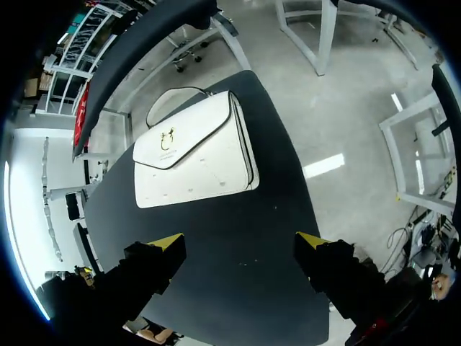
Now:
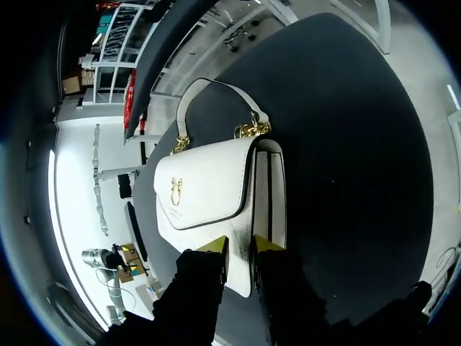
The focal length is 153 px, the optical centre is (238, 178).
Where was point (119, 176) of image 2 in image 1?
[67, 196]
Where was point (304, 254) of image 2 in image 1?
[226, 232]
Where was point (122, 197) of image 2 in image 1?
[71, 218]
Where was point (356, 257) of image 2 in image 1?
[258, 229]
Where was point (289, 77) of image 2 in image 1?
hidden
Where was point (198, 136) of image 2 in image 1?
hidden
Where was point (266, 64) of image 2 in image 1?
hidden
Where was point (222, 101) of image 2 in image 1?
hidden
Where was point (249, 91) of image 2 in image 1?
hidden
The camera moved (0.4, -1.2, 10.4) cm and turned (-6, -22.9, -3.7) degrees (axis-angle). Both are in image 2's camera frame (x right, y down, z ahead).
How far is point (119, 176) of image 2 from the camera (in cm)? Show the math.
In image 1: (67, 196)
Lens distortion: too large to triangulate
Depth ≈ 150.3 cm
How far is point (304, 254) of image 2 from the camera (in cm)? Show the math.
In image 1: (226, 232)
Lens distortion: too large to triangulate
Depth ≈ 12.8 cm
